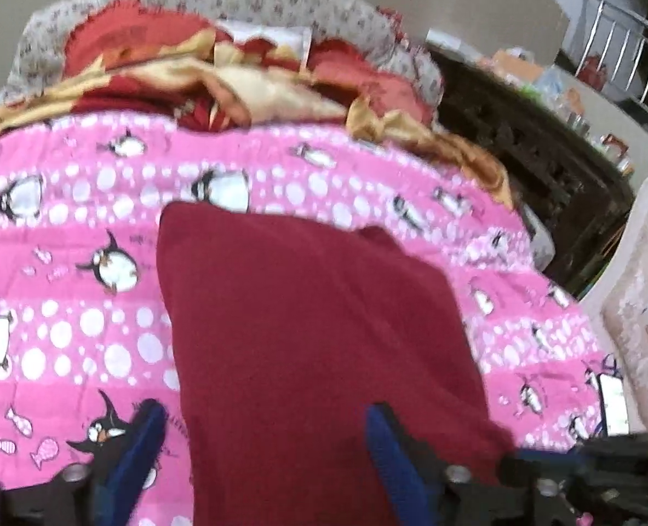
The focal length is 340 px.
1. How far is the point at x=442, y=493 away from the point at x=4, y=357? Answer in inches. Leave out the unit.
9.7
2. depth of the point at x=442, y=493
Answer in inches. Leave out the unit.
2.5
3. From the camera, how far is the point at x=474, y=456? Answer in inches. Leave out the unit.
5.5
4. Range to the point at x=425, y=53? Answer in inches. Leave out the unit.
40.8
5. Distance of the point at x=224, y=315 relative to the point at x=474, y=456? Answer in inches. Leave out the unit.
5.8
6. Camera distance of the point at x=319, y=380? Answer in inches. Leave out the unit.
5.4
7. The point at x=4, y=357 — depth? Answer in inches. Leave out the unit.
5.3
